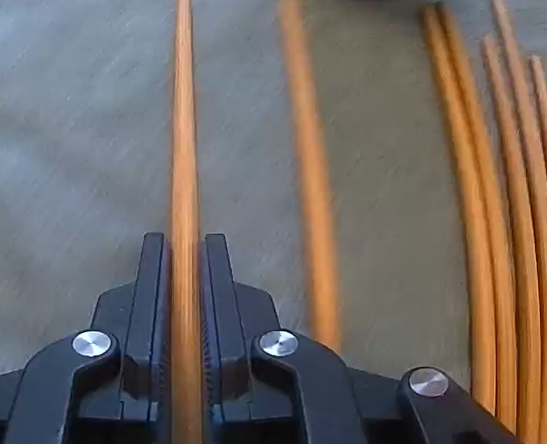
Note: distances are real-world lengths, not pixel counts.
As the crow flies, the spot at pixel (180, 133) to the spot at pixel (267, 380) is 9 cm.
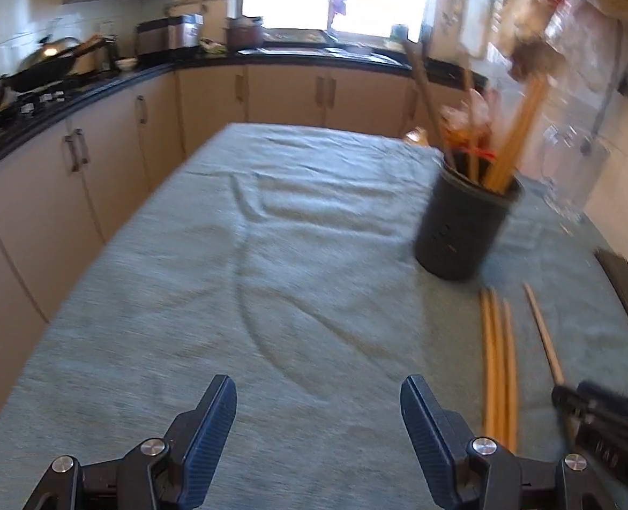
As the crow flies, the spot at pixel (341, 42) to the spot at pixel (301, 175) is 170 cm.
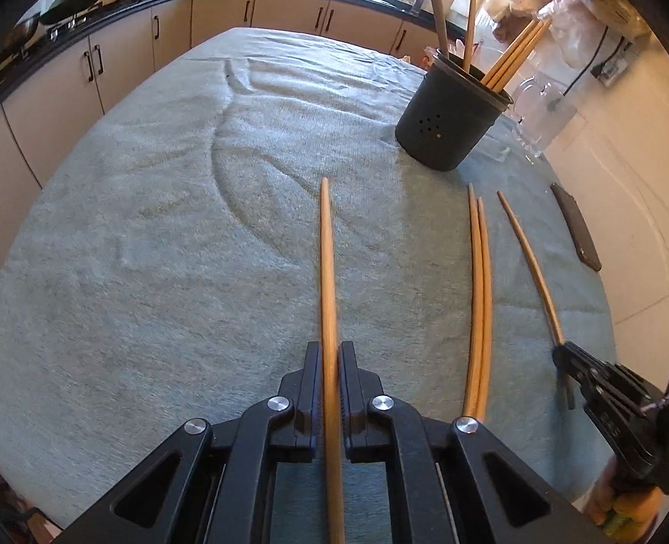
As the crow flies, the spot at pixel (487, 344) to the spot at pixel (380, 90) is 33 cm.
